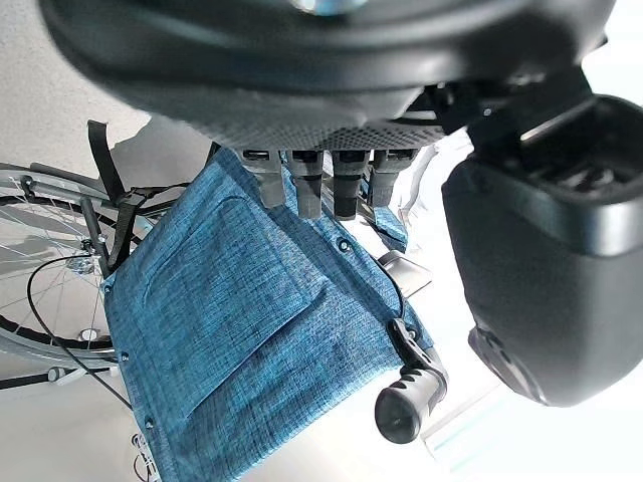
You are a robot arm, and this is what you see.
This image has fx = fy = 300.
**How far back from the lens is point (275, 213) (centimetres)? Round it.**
41cm

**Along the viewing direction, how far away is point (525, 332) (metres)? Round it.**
0.07m

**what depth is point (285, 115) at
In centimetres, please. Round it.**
6cm

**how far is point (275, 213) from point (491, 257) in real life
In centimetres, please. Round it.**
37cm

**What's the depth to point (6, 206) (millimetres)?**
635mm

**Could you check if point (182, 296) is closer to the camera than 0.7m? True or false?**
true

